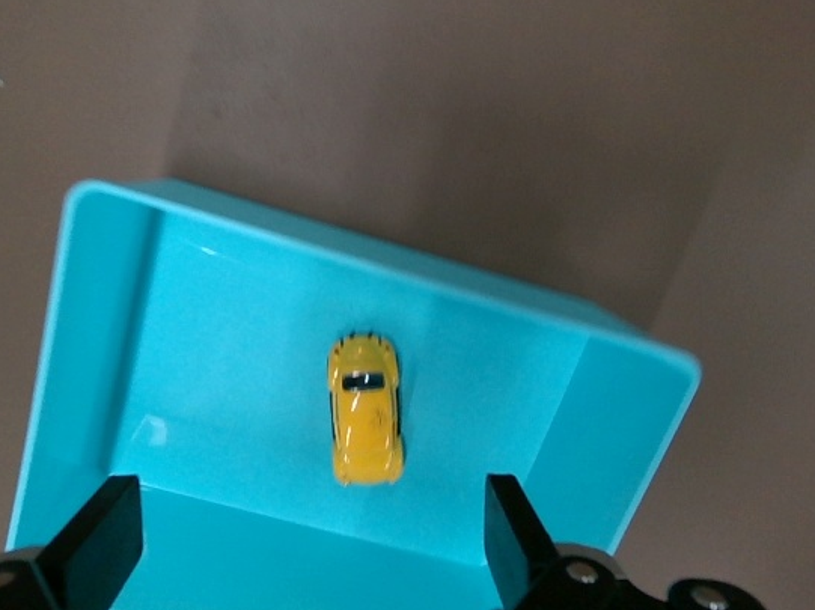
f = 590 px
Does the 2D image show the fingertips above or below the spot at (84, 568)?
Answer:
above
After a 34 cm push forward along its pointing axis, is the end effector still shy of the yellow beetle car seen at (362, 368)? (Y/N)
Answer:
N
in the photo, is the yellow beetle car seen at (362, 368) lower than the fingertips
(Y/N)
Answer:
N
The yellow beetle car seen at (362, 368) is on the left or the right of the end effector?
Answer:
right
